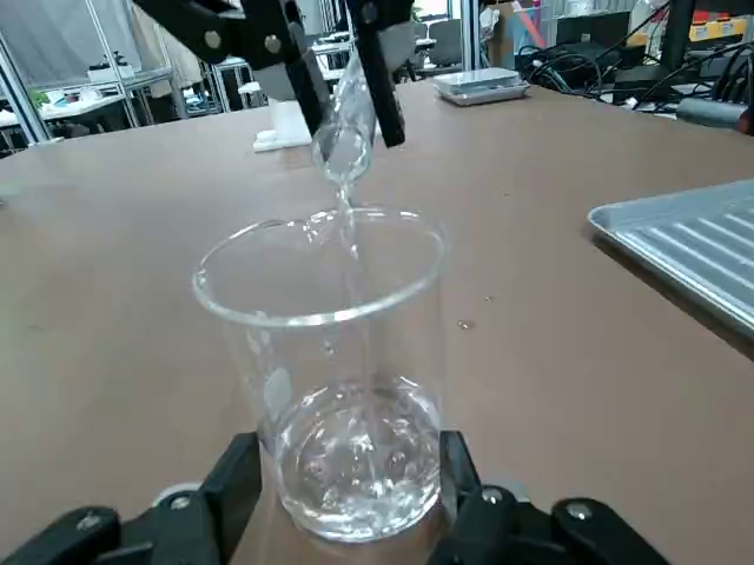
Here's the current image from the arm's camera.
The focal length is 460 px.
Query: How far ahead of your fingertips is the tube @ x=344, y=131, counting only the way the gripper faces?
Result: 3.7 cm ahead.
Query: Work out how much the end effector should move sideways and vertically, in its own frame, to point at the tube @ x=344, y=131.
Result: It's 0.5 cm to the left and 11.2 cm up.
